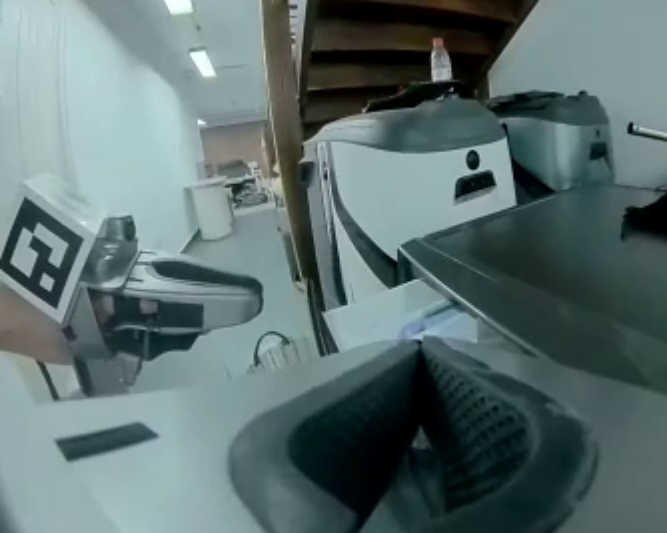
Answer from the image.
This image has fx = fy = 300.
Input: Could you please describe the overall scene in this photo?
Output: The view looks out over a gripper's dark, textured fingers into an indoor space with pale walls and ceiling lights. Large white and grey machine-like units stand near a wooden staircase, with a dark flat surface on the right. On the left, another gripper-like device carries a black-and-white square marker.
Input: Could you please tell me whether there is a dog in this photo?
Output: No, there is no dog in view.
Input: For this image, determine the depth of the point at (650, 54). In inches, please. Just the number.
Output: 23
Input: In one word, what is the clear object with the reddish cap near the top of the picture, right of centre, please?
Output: Bottle
